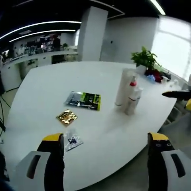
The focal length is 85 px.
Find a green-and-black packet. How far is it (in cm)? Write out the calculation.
Position in the image: (83, 100)
Opposite edges: (68, 96), (100, 103)
Span in pixels = √((100 − 68)² + (103 − 96)²) = 33 px
True span ≈ 16.0 cm
Distance = focal length × true span ÷ span in pixels = 85 × 16.0 ÷ 33 = 41.2 cm
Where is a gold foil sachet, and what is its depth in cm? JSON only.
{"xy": [66, 117], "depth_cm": 29.3}
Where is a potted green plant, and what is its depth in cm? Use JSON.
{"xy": [145, 59], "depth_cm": 90.7}
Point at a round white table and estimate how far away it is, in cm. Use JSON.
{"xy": [47, 87], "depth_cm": 43.2}
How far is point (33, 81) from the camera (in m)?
0.478
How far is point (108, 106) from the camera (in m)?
0.385
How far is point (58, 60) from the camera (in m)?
2.586
